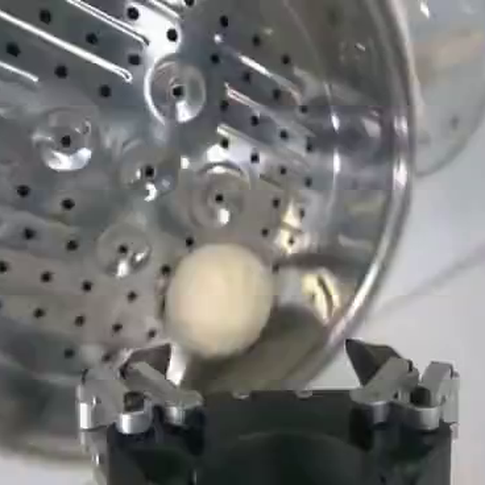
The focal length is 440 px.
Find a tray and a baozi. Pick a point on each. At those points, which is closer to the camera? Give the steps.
Tray: pixel (53, 198), depth ≈ 24.8 cm
Baozi: pixel (220, 299), depth ≈ 27.4 cm
Compare the depths: 24.8 < 27.4
Closer: tray
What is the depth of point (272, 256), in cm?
32.0
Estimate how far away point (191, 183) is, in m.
0.281
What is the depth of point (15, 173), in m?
0.237
